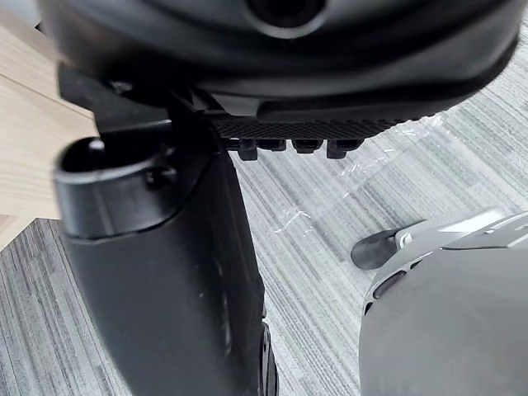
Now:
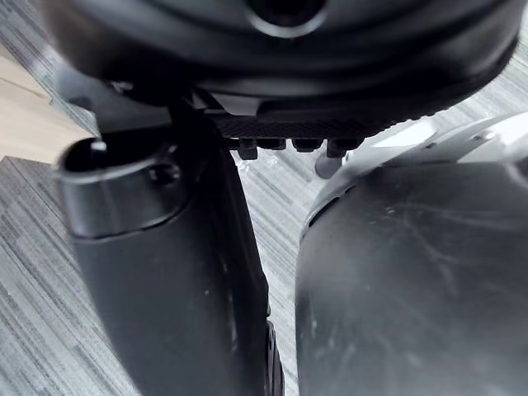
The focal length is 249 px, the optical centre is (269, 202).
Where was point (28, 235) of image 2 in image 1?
hidden
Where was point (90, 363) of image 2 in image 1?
[108, 386]
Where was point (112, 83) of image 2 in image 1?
on the gripper
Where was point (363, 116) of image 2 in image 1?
on the gripper
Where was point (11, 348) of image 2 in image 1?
[46, 350]
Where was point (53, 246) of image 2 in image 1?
hidden
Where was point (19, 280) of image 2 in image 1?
[67, 289]
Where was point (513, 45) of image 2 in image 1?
on the gripper
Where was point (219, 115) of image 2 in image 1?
on the gripper
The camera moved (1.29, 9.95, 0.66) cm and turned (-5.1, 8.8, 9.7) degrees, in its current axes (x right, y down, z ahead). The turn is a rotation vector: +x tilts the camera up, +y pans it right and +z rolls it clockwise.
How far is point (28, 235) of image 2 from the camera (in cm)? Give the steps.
In image 1: hidden, so can't triangulate
Depth ≈ 70.6 cm
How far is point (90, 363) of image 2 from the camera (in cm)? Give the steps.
In image 1: (108, 386)
Lens distortion: small
Without the rotation = (108, 386) rotated by (5.1, -8.8, -9.7) degrees = (96, 399)
Shift in y = 399 - 363 = 36 px
Pixels from centre = 399 - 202 = 197 px
Depth = (focal length · move down - pixels from centre · move ahead) / shift = (249 · 9.95 - 197 · 0.66) / 36 = (2477.55 - 130.02) / 36 = 2347.53 / 36 = 65.2 cm
